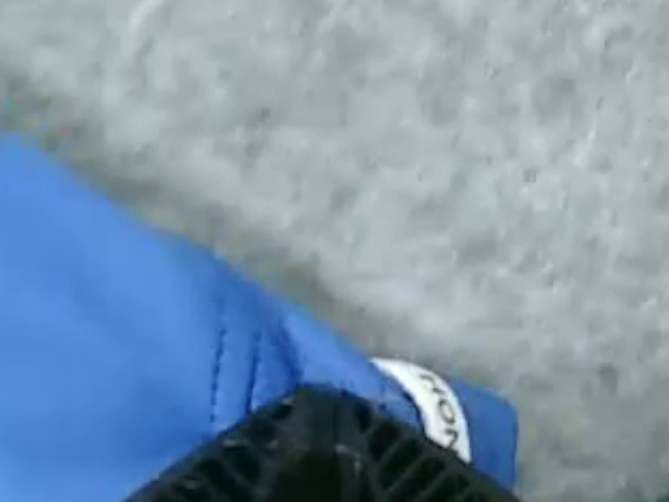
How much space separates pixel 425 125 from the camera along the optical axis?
122 millimetres

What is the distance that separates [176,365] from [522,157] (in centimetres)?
5.0

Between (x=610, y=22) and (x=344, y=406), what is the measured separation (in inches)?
2.28

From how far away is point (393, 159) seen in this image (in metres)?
0.123

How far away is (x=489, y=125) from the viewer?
0.122 meters

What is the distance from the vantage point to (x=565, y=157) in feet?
0.405

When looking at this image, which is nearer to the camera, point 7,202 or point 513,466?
point 7,202

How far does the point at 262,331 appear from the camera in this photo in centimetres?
12.2

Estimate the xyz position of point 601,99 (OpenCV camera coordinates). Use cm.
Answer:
(3.4, -1.9, 12.1)

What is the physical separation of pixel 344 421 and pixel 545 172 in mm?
41

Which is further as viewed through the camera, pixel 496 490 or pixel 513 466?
pixel 513 466

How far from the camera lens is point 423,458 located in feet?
0.368

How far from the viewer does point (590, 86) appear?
0.396 feet

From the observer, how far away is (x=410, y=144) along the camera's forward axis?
122 mm

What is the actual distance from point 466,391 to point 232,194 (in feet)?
0.134

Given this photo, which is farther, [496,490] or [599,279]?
[599,279]

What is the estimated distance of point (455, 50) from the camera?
0.390 ft

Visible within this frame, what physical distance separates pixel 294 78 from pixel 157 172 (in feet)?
0.068

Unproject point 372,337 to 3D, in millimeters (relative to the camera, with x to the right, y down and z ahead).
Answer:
(5, 11, 128)

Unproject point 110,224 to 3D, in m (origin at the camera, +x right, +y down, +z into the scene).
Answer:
(-0.026, -0.003, 0.117)

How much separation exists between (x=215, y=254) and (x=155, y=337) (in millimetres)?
13
